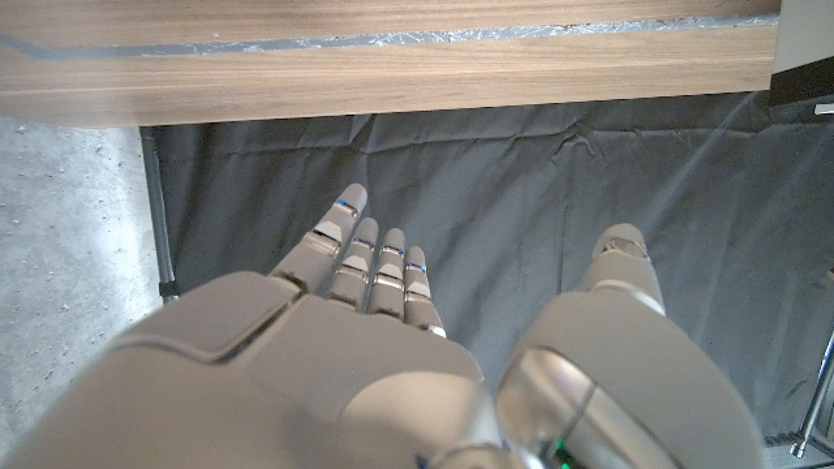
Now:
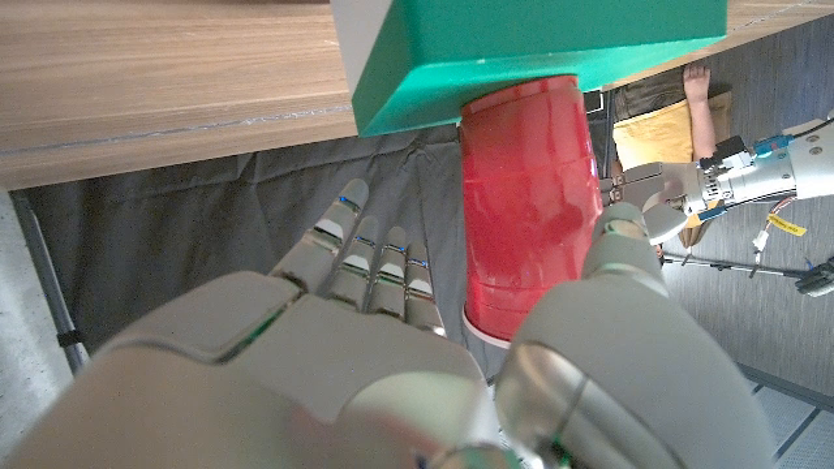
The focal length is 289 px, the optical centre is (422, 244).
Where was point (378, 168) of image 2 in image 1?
[518, 155]
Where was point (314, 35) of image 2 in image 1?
out of view
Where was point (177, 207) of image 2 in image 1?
[283, 169]
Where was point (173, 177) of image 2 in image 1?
[284, 133]
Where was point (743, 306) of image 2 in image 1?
out of view
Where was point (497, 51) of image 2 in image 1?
out of view
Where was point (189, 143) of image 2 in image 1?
[299, 82]
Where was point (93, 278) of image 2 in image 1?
[196, 231]
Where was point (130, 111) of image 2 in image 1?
out of view
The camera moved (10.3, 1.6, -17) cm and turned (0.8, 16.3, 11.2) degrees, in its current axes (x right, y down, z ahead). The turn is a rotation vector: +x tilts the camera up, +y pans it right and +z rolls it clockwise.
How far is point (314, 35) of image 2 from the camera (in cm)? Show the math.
In image 1: out of view, so can't triangulate
Depth ~ 22.0 cm
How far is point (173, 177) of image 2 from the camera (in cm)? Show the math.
In image 1: (284, 133)
Lens distortion: small, but non-square pixels can throw off triangulation
Depth ~ 57.3 cm
